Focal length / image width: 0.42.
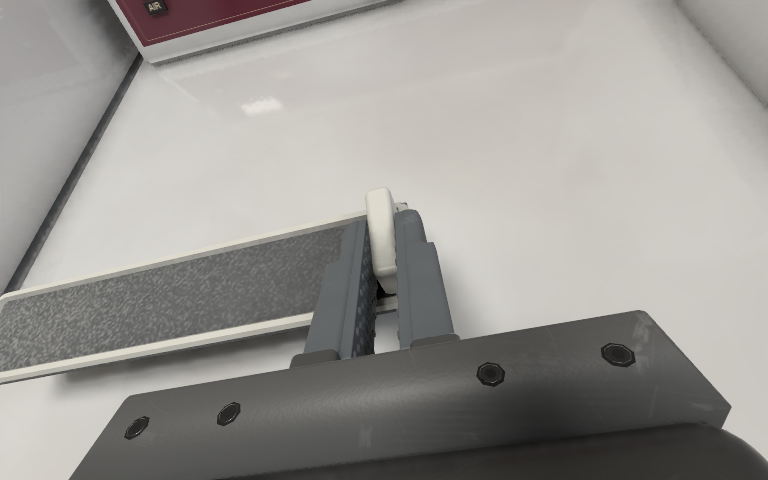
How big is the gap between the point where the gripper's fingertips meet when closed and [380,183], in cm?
10.9

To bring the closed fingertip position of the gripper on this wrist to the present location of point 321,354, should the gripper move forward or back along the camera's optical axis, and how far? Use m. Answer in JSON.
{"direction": "back", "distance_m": 0.069}

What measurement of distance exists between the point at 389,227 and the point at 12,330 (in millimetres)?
232

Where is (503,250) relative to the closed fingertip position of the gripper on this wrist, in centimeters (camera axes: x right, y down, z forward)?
(7.2, 0.9, 5.4)

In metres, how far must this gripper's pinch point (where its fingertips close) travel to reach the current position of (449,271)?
0.071

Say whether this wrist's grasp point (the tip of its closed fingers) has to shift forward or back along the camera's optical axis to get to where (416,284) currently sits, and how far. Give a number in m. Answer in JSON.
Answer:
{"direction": "back", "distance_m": 0.051}

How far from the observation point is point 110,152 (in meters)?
0.360

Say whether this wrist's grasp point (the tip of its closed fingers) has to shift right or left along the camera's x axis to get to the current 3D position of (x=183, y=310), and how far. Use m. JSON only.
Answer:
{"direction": "left", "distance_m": 0.105}

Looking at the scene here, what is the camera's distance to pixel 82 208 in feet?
1.064

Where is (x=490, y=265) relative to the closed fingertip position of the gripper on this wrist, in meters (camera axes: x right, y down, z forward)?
(0.063, 0.018, 0.051)

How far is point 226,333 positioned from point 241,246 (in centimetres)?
4.8

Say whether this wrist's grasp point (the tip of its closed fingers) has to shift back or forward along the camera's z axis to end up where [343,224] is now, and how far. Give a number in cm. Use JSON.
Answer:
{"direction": "forward", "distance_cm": 2.4}

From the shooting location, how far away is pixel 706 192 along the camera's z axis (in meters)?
0.197

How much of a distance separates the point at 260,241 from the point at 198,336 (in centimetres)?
5.5

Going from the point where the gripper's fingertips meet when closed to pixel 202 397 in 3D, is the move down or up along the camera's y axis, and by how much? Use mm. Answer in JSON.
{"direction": "down", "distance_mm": 36}

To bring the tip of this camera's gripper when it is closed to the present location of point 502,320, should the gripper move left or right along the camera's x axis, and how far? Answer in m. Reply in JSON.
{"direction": "right", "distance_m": 0.065}

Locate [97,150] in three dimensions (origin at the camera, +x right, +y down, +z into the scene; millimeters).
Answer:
(-310, -97, 368)

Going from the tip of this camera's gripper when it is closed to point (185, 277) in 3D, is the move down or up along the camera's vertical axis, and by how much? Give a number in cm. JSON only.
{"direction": "down", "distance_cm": 2.3}

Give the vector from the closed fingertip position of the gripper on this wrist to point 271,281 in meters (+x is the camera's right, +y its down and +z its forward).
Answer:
(-0.058, 0.024, 0.018)

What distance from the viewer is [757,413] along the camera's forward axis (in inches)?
5.76
